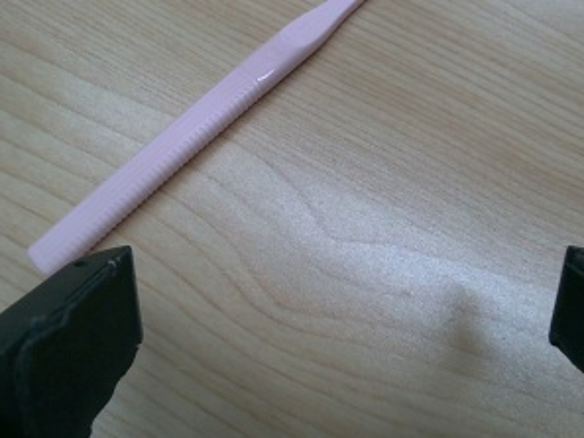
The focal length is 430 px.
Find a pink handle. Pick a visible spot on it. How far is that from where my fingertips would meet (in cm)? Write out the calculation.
Where the fingertips would meet: pixel (339, 260), depth ≈ 11.2 cm
Pink handle: pixel (195, 128), depth ≈ 13.1 cm
Ahead = object depth - fingertip depth = 13.1 - 11.2 = 1.9 cm
Right of the fingertips ≈ -4.3 cm
Down from the fingertips ≈ -3.9 cm
Distance = √(ahead² + right² + down²) = √(1.9² + (-4.3)² + (-3.9)²) = 6.1 cm
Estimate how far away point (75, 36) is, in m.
0.15
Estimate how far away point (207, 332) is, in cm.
12.4
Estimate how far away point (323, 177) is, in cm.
13.3
